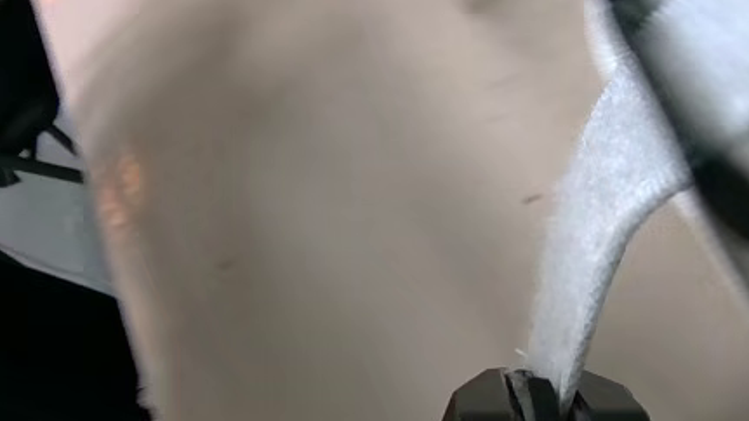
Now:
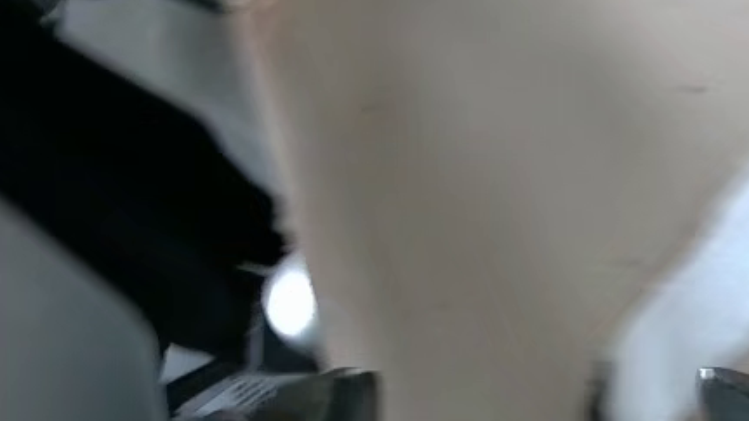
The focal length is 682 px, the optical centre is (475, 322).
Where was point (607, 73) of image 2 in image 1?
[446, 197]
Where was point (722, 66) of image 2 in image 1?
[553, 173]
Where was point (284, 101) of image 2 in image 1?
[141, 272]
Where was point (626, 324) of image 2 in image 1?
out of view
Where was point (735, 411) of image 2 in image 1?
on the gripper
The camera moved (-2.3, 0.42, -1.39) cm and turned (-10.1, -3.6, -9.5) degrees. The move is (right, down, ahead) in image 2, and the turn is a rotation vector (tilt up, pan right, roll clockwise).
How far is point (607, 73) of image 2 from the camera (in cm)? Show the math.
In image 1: (446, 197)
Lens distortion: small
Without the rotation = (446, 197) rotated by (10.1, 3.6, 9.5) degrees = (521, 68)
Shift in x = 521 - 607 = -86 px
Pixels from centre = 521 - 475 = 46 px
Depth = (focal length × move right - pixels from centre × move ahead) / shift = (682 × (-2.3) - 46 × (-1.39)) / (-86) = (-1568.6 - (-63.94)) / (-86) = -1504.66 / (-86) = 17.5 cm
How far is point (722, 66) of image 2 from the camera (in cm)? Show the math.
In image 1: (553, 173)
Lens distortion: small
Without the rotation = (553, 173) rotated by (10.1, 3.6, 9.5) degrees = (638, 59)
Shift in x = 638 - 722 = -84 px
Pixels from centre = 638 - 475 = 163 px
Depth = (focal length × move right - pixels from centre × move ahead) / shift = (682 × (-2.3) - 163 × (-1.39)) / (-84) = (-1568.6 - (-226.57)) / (-84) = -1342.03 / (-84) = 16.0 cm
